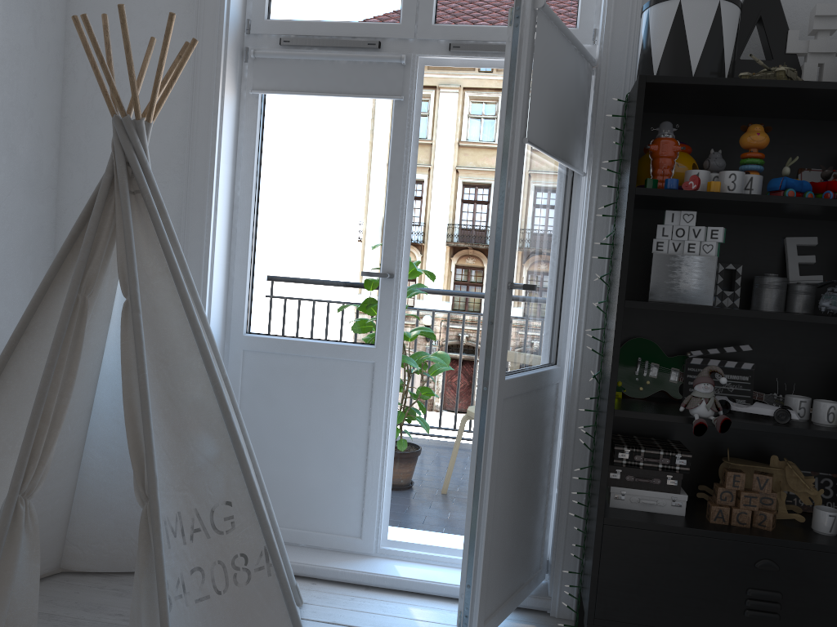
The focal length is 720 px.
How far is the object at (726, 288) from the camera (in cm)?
221.3
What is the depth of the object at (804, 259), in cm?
218.6
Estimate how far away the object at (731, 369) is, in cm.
219.5
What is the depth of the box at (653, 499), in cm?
216.9
